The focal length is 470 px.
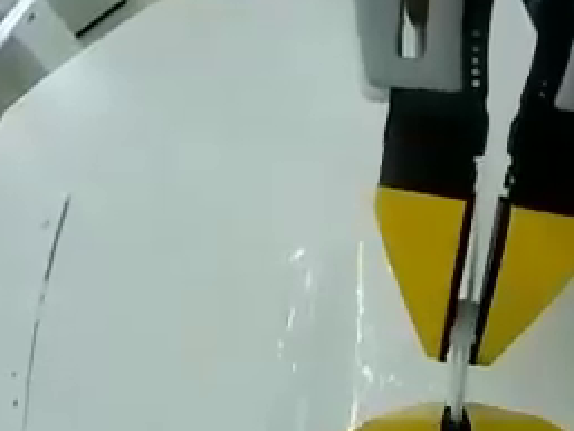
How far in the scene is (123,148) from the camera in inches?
22.38

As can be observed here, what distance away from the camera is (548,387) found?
0.206m

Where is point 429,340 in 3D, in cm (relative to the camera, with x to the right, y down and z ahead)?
(3.8, 3.5, 12.5)

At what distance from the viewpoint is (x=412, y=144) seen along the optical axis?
0.358ft

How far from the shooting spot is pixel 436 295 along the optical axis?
0.389 feet

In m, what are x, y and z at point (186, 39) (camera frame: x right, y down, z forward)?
(-0.158, -0.244, 0.644)

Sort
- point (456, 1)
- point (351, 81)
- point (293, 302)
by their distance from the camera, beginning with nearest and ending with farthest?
point (456, 1) < point (293, 302) < point (351, 81)

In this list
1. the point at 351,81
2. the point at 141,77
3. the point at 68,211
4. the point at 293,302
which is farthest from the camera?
the point at 141,77

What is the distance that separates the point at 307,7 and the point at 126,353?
0.414m

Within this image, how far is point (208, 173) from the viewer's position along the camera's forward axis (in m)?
0.444

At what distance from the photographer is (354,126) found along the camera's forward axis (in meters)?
0.374

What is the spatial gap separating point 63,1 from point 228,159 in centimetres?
384.5

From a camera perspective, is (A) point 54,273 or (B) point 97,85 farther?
(B) point 97,85

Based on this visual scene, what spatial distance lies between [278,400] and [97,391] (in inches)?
8.01

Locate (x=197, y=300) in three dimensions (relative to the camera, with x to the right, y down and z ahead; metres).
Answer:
(-0.074, 0.066, 0.371)

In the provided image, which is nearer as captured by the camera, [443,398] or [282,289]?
[443,398]

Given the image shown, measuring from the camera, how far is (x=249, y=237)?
37.3 centimetres

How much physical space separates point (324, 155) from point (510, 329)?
0.275 meters

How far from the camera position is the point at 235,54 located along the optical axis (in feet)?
1.774

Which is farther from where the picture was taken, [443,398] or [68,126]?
[68,126]

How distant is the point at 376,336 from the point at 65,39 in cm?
311.0

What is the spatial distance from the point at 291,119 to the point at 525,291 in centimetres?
33.4

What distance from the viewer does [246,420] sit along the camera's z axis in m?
0.296
